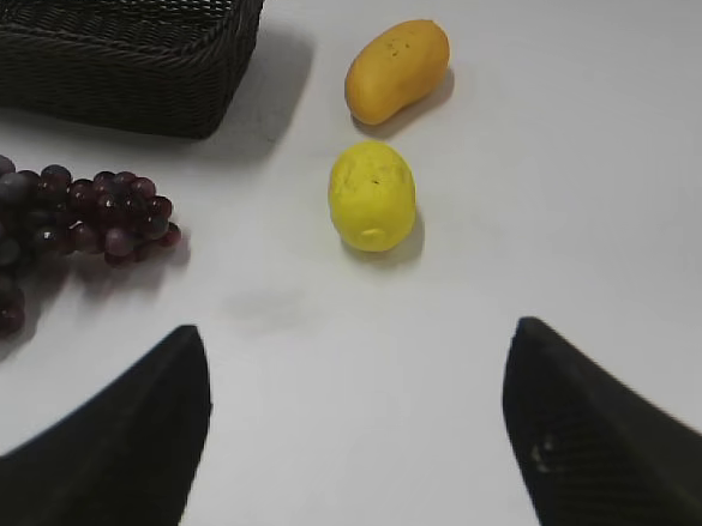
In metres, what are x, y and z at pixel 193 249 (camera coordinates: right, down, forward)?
(-0.114, -0.010, 0.430)

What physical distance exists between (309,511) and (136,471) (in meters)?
0.26

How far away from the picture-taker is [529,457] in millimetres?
110

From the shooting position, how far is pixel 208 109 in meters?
0.46

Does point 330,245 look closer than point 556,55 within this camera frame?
Yes

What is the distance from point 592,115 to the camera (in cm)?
47.9

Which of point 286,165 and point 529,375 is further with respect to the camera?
point 286,165

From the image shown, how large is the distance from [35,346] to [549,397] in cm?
37.8

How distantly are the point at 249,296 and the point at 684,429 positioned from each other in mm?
344

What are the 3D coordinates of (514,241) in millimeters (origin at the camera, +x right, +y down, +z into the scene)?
(115, -15, 413)

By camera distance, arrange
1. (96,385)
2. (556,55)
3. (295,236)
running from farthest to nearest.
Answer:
1. (556,55)
2. (295,236)
3. (96,385)

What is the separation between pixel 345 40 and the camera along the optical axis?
0.56 meters

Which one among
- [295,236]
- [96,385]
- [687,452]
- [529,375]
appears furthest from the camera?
[295,236]

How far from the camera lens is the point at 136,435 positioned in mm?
84

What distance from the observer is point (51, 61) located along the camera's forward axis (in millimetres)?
421

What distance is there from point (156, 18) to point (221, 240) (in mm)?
273

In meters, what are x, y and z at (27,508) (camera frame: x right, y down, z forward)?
(-0.034, 0.026, 0.064)

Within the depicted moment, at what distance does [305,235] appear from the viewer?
0.43 meters

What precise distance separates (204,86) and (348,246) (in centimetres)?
15.7

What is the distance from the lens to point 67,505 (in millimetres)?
65

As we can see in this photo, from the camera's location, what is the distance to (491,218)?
42.6 cm

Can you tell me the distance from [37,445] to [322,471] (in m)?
0.27
